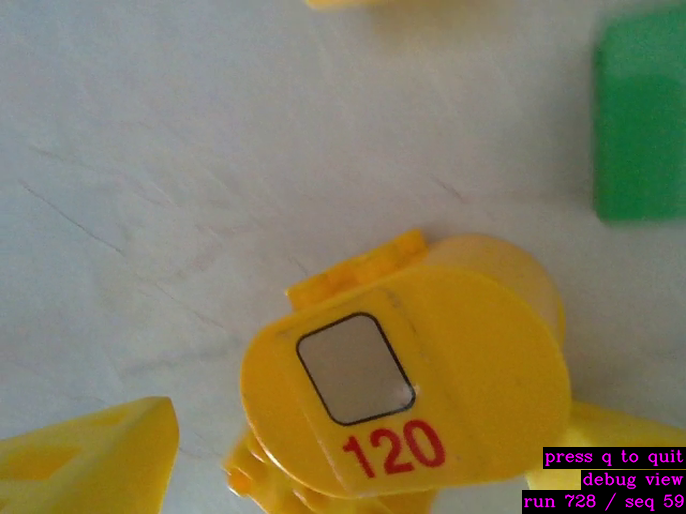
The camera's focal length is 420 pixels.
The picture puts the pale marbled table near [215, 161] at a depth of 12cm.
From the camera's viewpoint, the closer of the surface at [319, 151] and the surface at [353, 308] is the surface at [353, 308].
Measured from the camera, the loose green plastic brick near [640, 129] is 6cm away.
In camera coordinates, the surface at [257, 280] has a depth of 12cm.
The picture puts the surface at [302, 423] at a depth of 8cm.
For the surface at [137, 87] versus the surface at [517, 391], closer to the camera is the surface at [517, 391].
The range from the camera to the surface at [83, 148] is 14cm.
